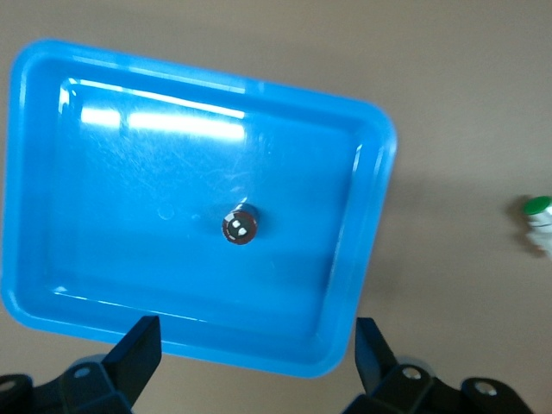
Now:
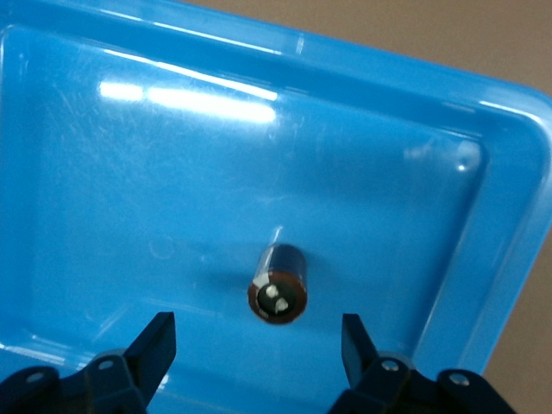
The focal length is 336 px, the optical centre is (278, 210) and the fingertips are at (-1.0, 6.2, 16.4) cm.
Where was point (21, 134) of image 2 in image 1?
[72, 143]
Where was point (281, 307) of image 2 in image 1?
[242, 233]
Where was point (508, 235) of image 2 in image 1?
[370, 186]
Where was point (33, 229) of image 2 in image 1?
[78, 207]
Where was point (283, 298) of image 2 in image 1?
[243, 227]
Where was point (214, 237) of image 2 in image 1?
[199, 202]
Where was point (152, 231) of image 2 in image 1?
[159, 201]
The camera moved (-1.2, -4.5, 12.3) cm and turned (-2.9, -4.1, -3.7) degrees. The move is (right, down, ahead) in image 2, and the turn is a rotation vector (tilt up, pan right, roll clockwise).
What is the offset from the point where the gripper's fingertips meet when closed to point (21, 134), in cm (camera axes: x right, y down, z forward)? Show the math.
Match in image 1: (72, 143)
Lens distortion: small
Corrected for the turn = (72, 143) rotated by (2.9, 4.1, 3.7) degrees = (107, 116)
Disparity in x = 107 - 21 = 86 px
Pixels from centre = 107 - 278 = -171 px
Depth = (focal length · move right - pixels from centre · move ahead) / disparity = (336 · (-1.2) - (-171) · 12.3) / 86 = (-403.2 - (-2103.3)) / 86 = 1700.1 / 86 = 19.8 cm
Right of the camera ≈ -15.4 cm
Down from the camera ≈ -4.6 cm
Offset = (right, down, depth) - fingertips = (-15.4, -4.6, 19.8) - (-1.0, 6.2, 16.4) = (-14.4, -10.8, 3.4) cm
Between the fingers? no
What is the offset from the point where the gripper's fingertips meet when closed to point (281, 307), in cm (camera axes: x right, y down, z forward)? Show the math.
Match in image 1: (242, 233)
Lens distortion: small
Corrected for the turn = (242, 233) rotated by (2.9, 4.1, 3.7) degrees = (265, 214)
Disparity in y = 214 - 307 = -93 px
Pixels from centre = 214 - 210 = 4 px
Depth = (focal length · move down - pixels from centre · move ahead) / disparity = (336 · (-4.5) - 4 · 12.3) / (-93) = (-1512 - 49.2) / (-93) = -1561.2 / (-93) = 16.8 cm
Right of the camera = (x - centre x) · depth / focal length = (281 - 278) · 16.8 / 336 = 0.2 cm
Down from the camera = (y - centre y) · depth / focal length = (307 - 210) · 16.8 / 336 = 4.9 cm
Offset = (right, down, depth) - fingertips = (0.2, 4.9, 16.8) - (-1.0, 6.2, 16.4) = (1.2, -1.3, 0.4) cm
Between the fingers? maybe
